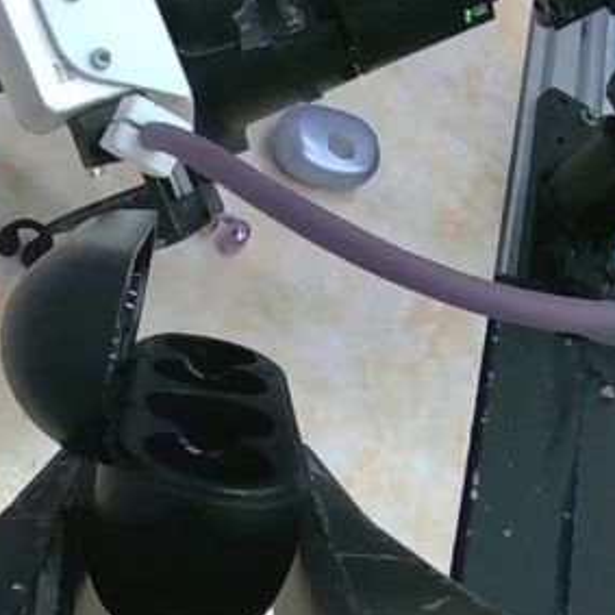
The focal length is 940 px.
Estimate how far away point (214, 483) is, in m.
0.101
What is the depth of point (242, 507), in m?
0.099
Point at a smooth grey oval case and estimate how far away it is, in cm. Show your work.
Position in the image: (324, 148)
Edges: (271, 130), (376, 165)
Apparent size = √((376 - 271)² + (165 - 130)²) = 111 px
Physical size ≈ 6.3 cm
Depth = focal length × physical size / apparent size = 940 × 6.3 / 111 = 53.4 cm
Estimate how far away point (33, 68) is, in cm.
25.7
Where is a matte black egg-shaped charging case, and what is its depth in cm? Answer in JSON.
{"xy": [185, 550], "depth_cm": 9.9}
